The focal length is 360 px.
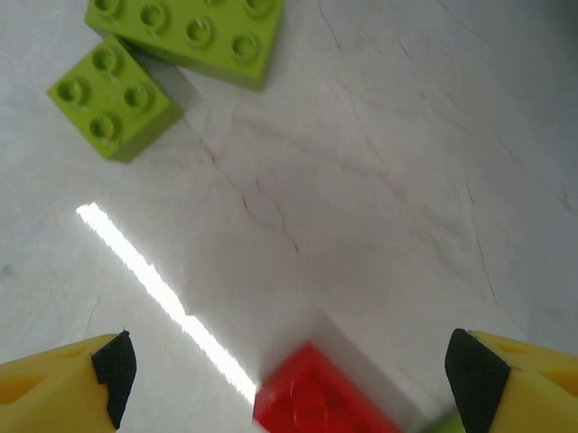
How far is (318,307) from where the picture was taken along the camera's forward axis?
150 mm

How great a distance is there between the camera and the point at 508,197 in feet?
0.48

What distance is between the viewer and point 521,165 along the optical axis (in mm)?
146

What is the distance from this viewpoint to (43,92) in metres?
0.14

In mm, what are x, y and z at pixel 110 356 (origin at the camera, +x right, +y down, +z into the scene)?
(-40, 32, 81)

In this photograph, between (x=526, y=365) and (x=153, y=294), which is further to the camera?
(x=153, y=294)

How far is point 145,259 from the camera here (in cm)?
14.7

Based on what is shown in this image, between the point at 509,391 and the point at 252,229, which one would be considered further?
the point at 252,229

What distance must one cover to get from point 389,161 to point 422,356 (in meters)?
0.09

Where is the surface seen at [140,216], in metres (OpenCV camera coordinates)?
(-0.059, -0.001, 0.146)

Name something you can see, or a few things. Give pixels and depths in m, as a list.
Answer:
- flat red plastic brick [312, 401]: 0.132 m

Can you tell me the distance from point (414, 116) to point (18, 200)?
16.6 centimetres

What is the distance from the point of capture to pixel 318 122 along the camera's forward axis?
144mm

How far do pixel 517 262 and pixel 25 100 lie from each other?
8.43 inches

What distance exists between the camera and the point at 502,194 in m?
0.15

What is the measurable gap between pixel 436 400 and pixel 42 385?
151 mm

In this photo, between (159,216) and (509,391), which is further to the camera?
(159,216)

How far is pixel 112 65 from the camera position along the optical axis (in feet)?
0.39
